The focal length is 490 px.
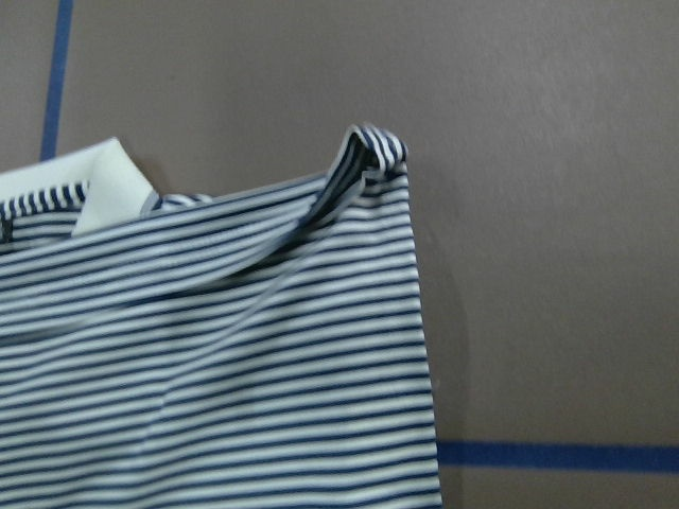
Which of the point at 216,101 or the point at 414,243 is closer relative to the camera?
the point at 414,243

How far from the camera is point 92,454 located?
0.22m

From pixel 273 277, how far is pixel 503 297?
99 millimetres

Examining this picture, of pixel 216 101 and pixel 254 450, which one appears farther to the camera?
pixel 216 101

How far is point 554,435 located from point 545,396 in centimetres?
1.5

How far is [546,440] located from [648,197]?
0.345 feet

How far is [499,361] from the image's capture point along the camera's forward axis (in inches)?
7.79

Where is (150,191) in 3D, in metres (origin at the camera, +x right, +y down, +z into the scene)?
(-0.095, -0.031, 0.244)

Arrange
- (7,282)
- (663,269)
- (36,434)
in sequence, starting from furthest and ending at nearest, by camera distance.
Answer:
(7,282) → (36,434) → (663,269)

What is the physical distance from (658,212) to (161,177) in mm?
226

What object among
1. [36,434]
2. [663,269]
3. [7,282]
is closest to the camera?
[663,269]

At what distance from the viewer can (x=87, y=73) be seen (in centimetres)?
27.3

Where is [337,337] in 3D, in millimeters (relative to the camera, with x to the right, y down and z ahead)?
(-1, 35, 204)

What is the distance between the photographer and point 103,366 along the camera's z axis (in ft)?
0.74

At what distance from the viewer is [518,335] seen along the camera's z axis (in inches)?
7.80

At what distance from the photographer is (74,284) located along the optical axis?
9.43 inches

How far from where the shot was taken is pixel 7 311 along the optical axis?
0.25 m

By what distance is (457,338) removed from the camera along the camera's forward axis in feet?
0.67

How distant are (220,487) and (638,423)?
0.545 feet

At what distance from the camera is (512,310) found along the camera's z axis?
20.0 cm

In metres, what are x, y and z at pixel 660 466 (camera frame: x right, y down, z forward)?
(0.117, 0.078, 0.179)

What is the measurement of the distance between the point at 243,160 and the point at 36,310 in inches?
4.97

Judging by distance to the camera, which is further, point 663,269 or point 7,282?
point 7,282
